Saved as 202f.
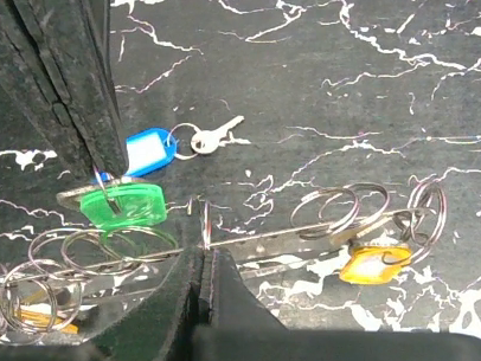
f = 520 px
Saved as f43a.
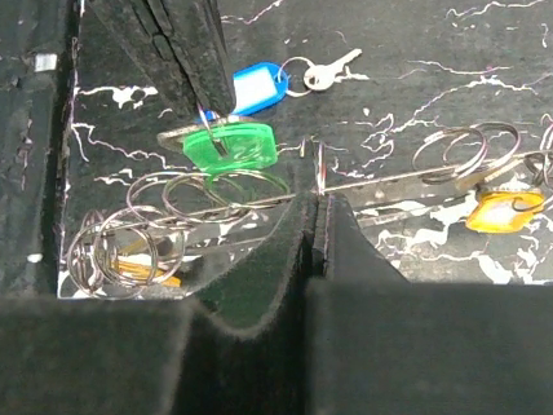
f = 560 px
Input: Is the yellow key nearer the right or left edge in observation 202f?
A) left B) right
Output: B) right
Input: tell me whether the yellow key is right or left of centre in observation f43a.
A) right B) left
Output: A) right
